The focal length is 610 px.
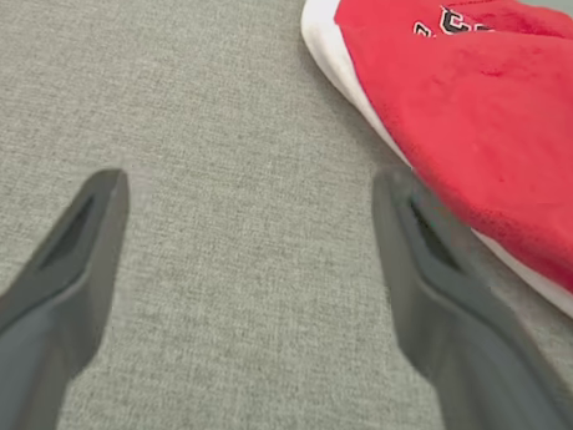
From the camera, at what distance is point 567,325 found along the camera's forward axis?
0.683 feet

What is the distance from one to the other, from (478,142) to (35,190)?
0.518 feet

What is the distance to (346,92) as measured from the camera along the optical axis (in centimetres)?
24.6

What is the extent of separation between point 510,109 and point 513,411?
0.201m

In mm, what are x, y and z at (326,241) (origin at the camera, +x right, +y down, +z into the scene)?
(14, 9, 209)

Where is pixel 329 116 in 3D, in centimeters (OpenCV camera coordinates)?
(1.8, -4.2, 25.5)

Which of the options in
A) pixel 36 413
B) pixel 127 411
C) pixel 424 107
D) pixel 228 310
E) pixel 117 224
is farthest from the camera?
pixel 424 107

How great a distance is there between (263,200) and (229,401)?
74mm

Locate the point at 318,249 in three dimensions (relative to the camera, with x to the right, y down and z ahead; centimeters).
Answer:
(1.1, 1.1, 20.6)

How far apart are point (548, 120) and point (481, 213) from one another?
70mm

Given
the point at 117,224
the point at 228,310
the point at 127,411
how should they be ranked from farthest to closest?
the point at 228,310 → the point at 127,411 → the point at 117,224

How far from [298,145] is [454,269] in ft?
0.520

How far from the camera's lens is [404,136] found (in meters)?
0.224

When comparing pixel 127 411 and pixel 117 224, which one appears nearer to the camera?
pixel 117 224

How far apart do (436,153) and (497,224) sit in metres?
0.033

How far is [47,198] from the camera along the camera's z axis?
7.65 inches

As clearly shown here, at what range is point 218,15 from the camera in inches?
11.64

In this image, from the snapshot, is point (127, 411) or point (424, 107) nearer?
point (127, 411)

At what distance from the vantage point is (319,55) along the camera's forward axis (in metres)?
0.258

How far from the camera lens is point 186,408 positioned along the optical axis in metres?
0.163

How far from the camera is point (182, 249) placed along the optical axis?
7.61 inches

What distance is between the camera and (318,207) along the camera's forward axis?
219 millimetres

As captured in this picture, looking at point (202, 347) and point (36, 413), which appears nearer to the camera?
point (36, 413)
